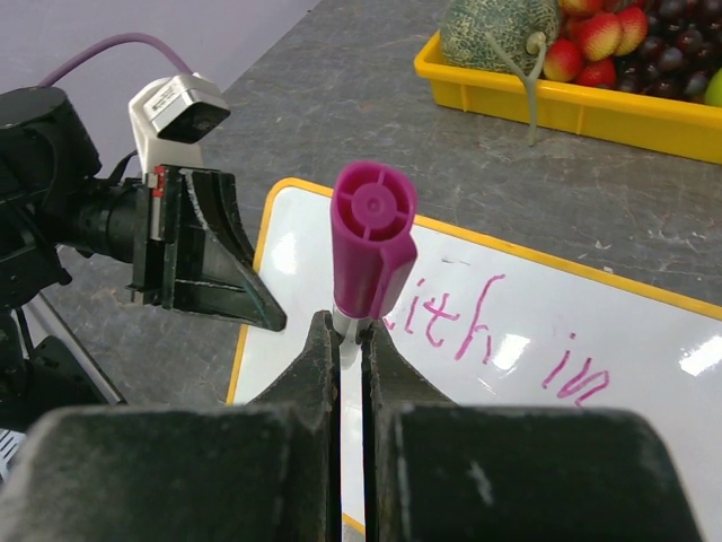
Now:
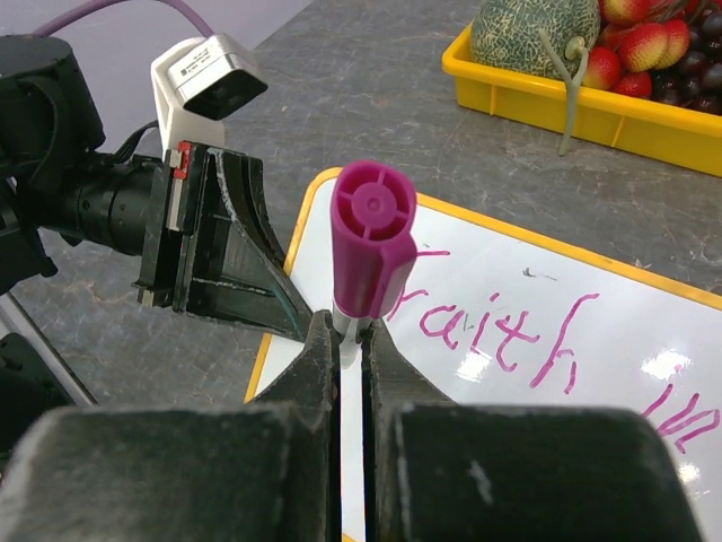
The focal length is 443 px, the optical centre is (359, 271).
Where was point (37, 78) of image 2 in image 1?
[38, 124]
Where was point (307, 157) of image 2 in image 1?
[298, 164]
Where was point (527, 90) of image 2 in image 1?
[492, 87]
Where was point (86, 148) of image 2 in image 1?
[85, 176]
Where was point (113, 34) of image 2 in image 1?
[124, 65]
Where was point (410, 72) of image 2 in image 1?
[393, 76]
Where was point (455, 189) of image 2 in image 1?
[430, 184]
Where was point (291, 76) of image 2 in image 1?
[285, 88]
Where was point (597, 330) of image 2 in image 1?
[505, 306]
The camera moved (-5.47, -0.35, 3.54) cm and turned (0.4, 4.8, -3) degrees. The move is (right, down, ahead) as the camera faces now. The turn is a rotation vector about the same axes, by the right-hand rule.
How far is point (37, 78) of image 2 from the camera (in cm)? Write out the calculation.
In image 1: (38, 124)
Lens distortion: small
Without the rotation = (38, 124) rotated by (-0.4, -4.8, 3) degrees = (-13, 99)
Parallax in x = -13 - 37 = -50 px
Pixels from centre = -13 - 359 = -372 px
Depth = (focal length · move right - pixels from centre · move ahead) / parallax = (443 · (-5.47) - (-372) · 3.54) / (-50) = (-2423.21 - (-1316.88)) / (-50) = -1106.33 / (-50) = 22.1 cm
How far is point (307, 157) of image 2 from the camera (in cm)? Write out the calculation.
In image 1: (298, 164)
Lens distortion: small
Without the rotation = (298, 164) rotated by (-0.4, -4.8, 3) degrees = (266, 162)
Parallax in x = 266 - 307 = -41 px
Pixels from centre = 266 - 359 = -93 px
Depth = (focal length · move right - pixels from centre · move ahead) / parallax = (443 · (-5.47) - (-93) · 3.54) / (-41) = (-2423.21 - (-329.22)) / (-41) = -2093.99 / (-41) = 51.1 cm
